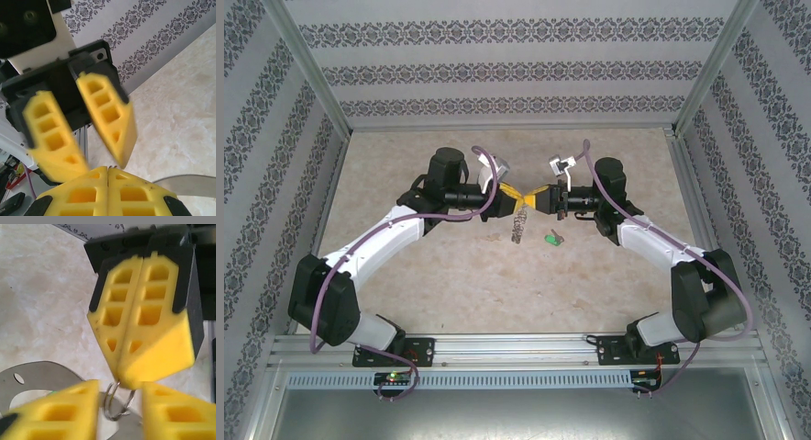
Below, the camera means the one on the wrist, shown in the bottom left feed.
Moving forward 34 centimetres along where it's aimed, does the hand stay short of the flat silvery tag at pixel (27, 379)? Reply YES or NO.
NO
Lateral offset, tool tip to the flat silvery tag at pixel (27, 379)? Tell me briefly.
Around 13.8 centimetres to the left.
